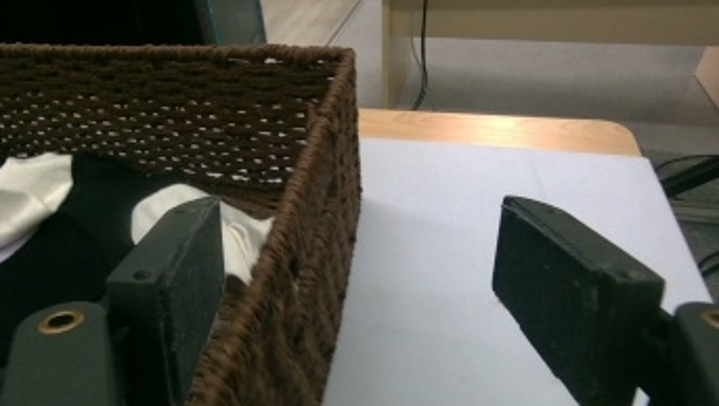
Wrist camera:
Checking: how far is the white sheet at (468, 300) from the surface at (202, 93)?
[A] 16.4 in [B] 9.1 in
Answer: B
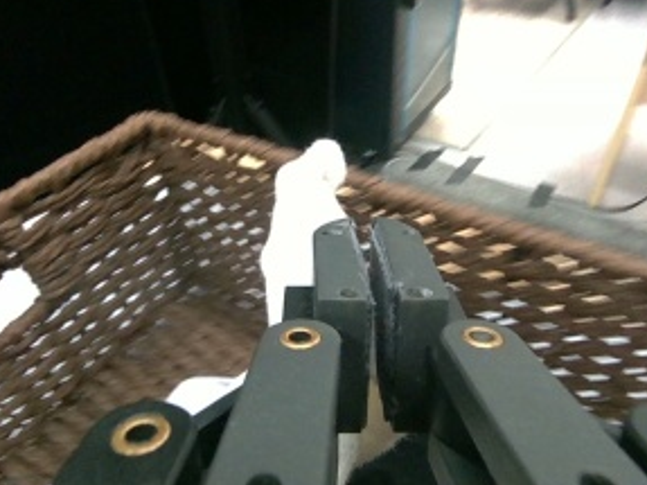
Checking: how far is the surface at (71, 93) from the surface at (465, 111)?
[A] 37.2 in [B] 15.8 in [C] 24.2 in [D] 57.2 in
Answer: D
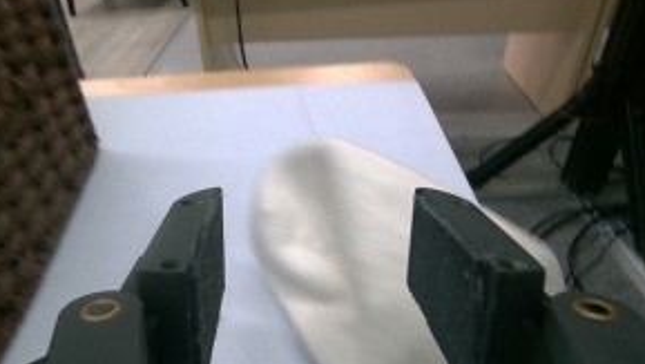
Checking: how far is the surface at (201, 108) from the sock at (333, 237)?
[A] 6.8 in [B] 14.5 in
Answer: A
